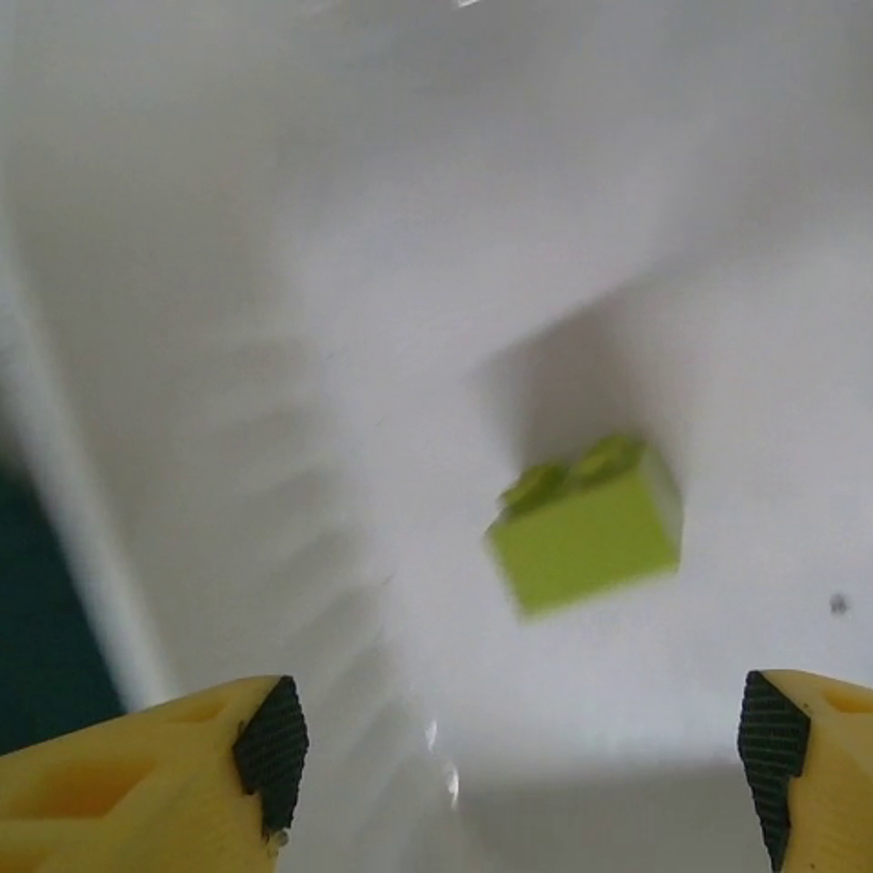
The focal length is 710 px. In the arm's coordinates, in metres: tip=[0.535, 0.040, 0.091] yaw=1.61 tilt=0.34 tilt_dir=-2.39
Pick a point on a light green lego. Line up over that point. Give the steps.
Light green lego: at (592, 526)
Going straight down, the gripper lands at: (567, 594)
Offset right in the image ≈ 0.005 m
Offset up in the image ≈ 0.014 m
Image right, in the arm's axes = (cos(yaw), sin(yaw)) = (cos(1.61), sin(1.61)) = (-0.039, 0.999)
Image up, in the arm's axes = (-sin(yaw), cos(yaw)) = (-0.999, -0.039)
Move = offset right × image right + offset up × image up = 0.005 × (-0.039, 0.999) + 0.014 × (-0.999, -0.039) = (-0.014, 0.004) m
Target = tip + move = (0.535, 0.040) + (-0.014, 0.004) = (0.521, 0.044) m
Length of the move = √((-0.014)² + 0.004²) = 0.015 m
Lined up already (within 0.02 m)? 0.015 < 0.02, so yes
